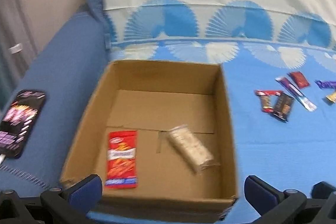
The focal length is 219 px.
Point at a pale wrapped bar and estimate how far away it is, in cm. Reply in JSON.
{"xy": [191, 152], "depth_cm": 43.5}
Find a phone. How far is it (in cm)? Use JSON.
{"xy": [19, 123], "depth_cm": 33.5}
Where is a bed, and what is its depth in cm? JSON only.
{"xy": [297, 150], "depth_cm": 49.1}
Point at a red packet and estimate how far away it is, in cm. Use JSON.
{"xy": [122, 159], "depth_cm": 44.3}
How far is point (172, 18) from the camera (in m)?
0.711
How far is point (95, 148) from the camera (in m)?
0.446
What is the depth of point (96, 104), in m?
0.450
